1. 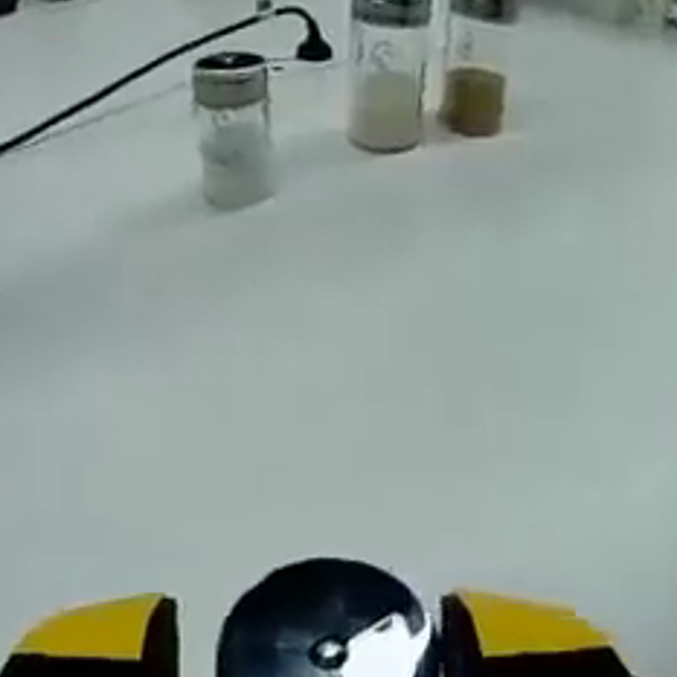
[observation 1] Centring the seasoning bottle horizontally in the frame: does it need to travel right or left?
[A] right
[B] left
[A] right
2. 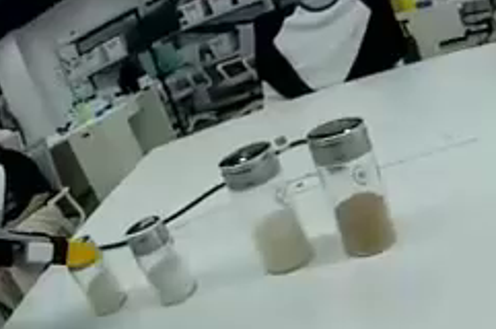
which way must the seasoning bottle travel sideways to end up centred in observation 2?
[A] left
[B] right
[A] left
